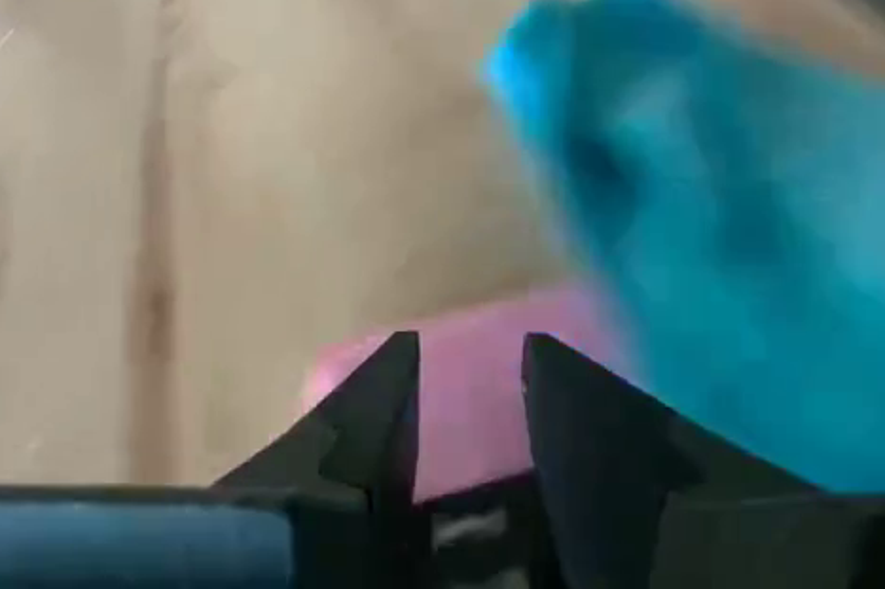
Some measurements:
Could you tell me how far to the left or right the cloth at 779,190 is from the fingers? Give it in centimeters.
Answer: right 8.7
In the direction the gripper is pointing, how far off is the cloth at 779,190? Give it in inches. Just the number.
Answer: 2.4
